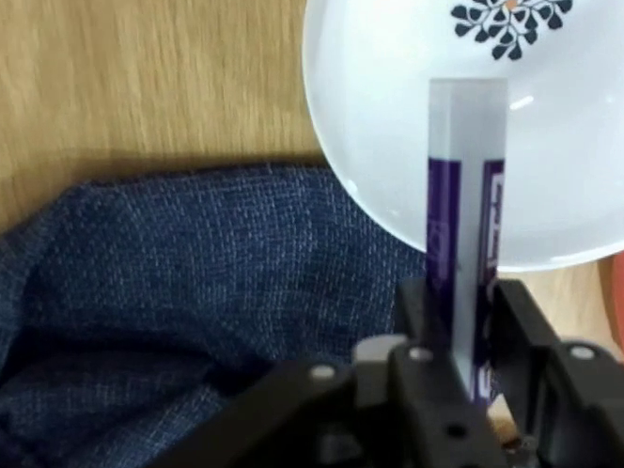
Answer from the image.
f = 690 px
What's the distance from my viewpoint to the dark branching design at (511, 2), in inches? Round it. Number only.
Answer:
10
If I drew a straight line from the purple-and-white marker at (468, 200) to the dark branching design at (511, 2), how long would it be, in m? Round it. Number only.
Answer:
0.12
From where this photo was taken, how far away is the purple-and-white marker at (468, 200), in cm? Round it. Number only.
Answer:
15
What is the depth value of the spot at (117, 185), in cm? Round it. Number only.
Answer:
27
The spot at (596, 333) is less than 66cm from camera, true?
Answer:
Yes
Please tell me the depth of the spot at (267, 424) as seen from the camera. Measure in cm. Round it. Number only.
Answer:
10
